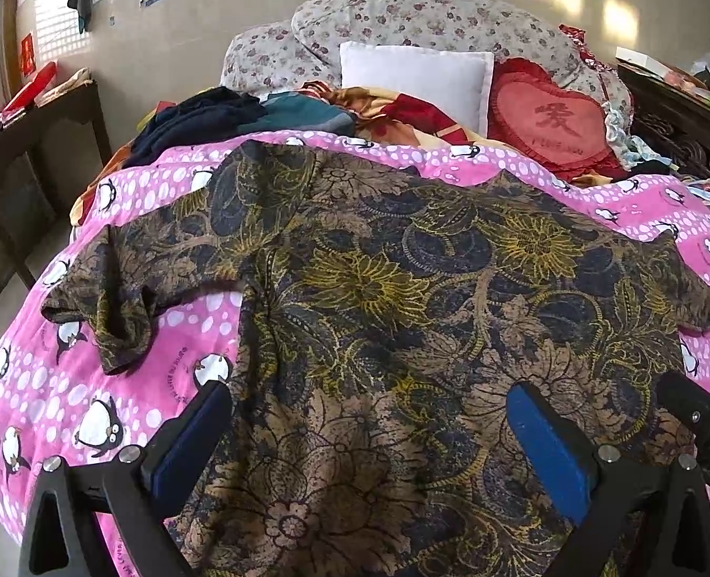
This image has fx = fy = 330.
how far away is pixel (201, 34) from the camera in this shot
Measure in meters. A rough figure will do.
0.92 meters.
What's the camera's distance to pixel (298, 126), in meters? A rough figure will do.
0.55 meters.
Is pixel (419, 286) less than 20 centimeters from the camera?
No.
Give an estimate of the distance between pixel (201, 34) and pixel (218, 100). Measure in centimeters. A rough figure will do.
86 centimeters.
